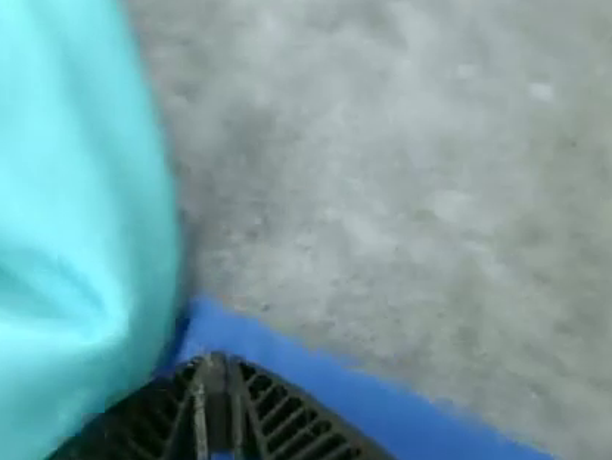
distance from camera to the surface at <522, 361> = 15.5 centimeters
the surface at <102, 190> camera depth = 10.2 centimeters
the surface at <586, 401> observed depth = 15.8 centimeters
